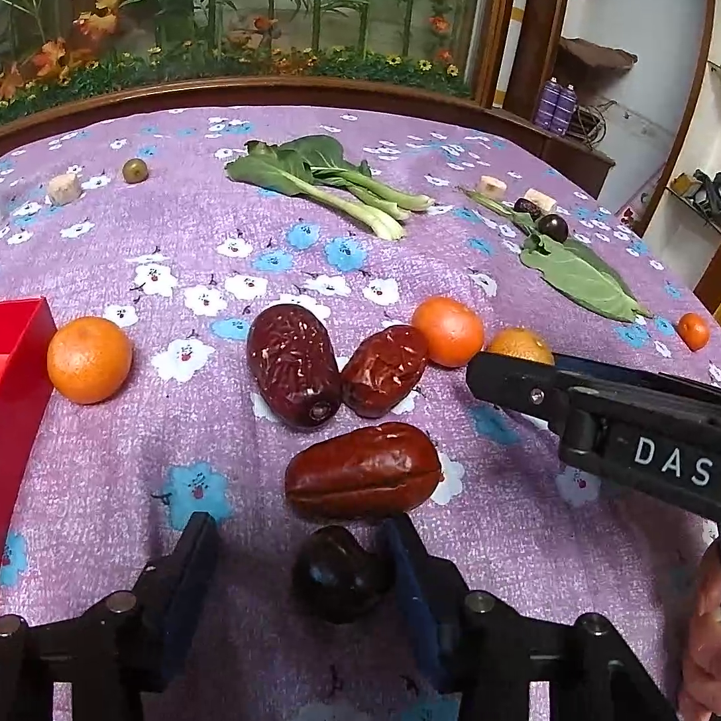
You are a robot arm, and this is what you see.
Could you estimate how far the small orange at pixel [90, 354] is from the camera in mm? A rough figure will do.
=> 137 mm.
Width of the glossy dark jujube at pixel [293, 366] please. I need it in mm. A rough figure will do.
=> 30 mm.
